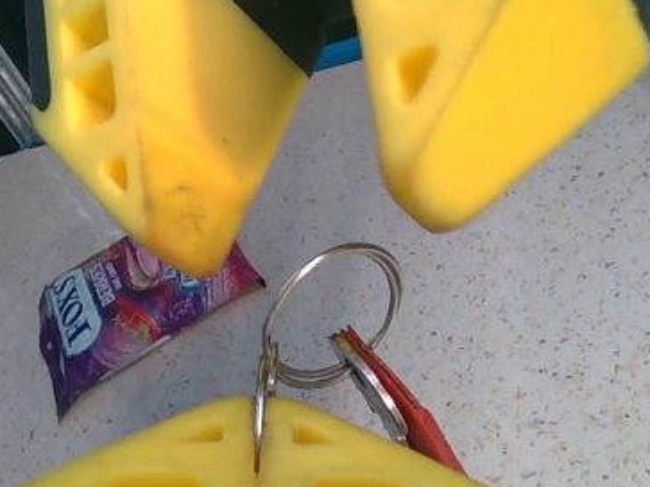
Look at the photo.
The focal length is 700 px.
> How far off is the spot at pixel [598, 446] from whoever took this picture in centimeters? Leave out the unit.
32.6
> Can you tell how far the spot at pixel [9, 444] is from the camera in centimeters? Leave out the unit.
45.3
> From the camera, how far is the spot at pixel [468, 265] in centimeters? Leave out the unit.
42.7
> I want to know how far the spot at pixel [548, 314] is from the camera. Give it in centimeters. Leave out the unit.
38.4
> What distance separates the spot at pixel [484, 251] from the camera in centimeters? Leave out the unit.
43.0
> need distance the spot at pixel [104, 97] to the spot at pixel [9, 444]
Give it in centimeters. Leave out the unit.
41.7
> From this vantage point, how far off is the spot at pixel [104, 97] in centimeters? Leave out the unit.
10.8
